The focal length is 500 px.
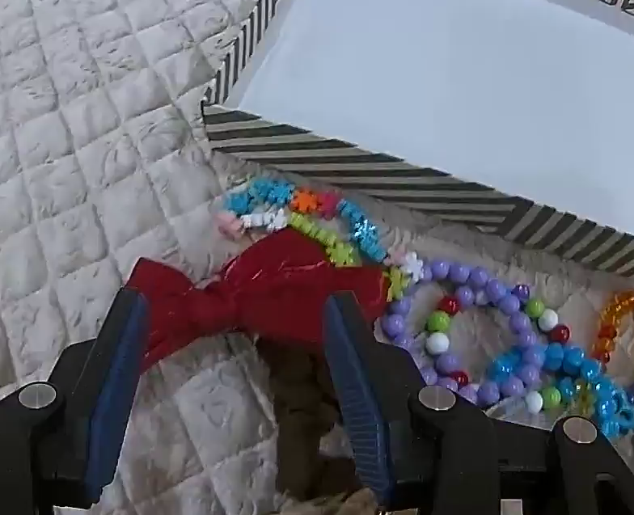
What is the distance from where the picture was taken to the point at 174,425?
0.182 meters

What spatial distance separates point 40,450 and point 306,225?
15.9 cm

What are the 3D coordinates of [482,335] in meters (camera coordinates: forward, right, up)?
(0.209, 0.073, -0.035)

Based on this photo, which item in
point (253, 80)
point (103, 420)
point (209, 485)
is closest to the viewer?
point (103, 420)

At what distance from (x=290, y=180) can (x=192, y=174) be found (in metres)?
0.048

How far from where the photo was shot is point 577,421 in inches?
3.14

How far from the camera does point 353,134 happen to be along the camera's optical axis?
249mm

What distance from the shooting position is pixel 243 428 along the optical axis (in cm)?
18.4

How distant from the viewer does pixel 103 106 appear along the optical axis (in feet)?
0.832

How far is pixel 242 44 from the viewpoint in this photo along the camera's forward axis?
0.232 m

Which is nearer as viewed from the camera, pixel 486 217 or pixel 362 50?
pixel 486 217

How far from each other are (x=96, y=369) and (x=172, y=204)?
0.153 m

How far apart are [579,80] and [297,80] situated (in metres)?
0.189

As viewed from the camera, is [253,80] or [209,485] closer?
[209,485]

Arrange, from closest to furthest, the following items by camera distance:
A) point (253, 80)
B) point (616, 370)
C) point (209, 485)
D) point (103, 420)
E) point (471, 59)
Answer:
point (103, 420), point (209, 485), point (616, 370), point (253, 80), point (471, 59)

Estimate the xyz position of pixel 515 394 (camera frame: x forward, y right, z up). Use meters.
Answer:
(0.182, 0.079, -0.055)

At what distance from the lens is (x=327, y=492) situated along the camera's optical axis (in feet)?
0.507

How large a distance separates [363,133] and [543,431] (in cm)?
19.2

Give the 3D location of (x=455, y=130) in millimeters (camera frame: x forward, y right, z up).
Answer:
(255, 76, 65)

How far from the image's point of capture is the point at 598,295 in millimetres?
221

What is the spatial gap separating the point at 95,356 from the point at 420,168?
0.494 ft

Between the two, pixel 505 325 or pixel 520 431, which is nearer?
pixel 520 431

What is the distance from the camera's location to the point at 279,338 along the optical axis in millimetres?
177
